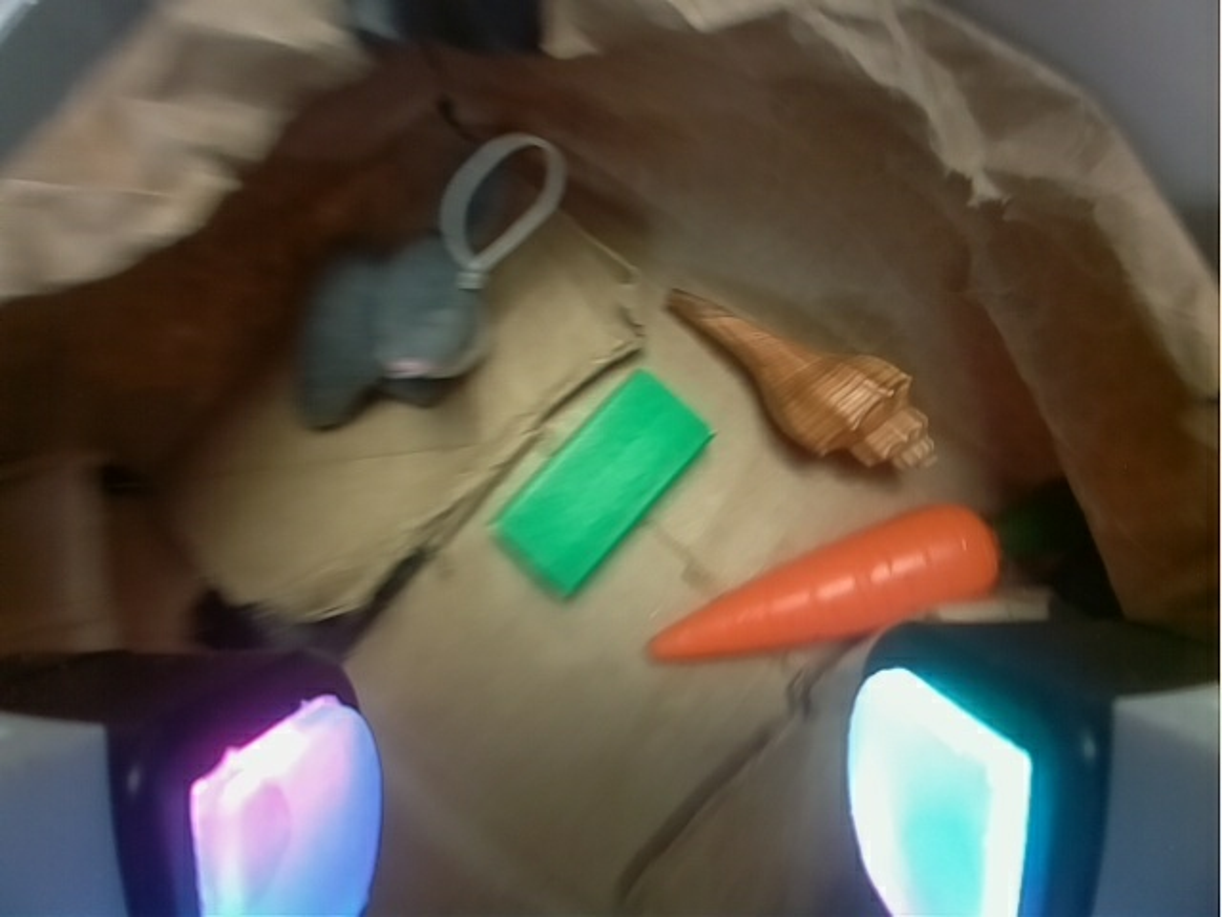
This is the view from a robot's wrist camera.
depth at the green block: 174 mm
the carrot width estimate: 23 mm
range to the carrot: 164 mm
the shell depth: 167 mm
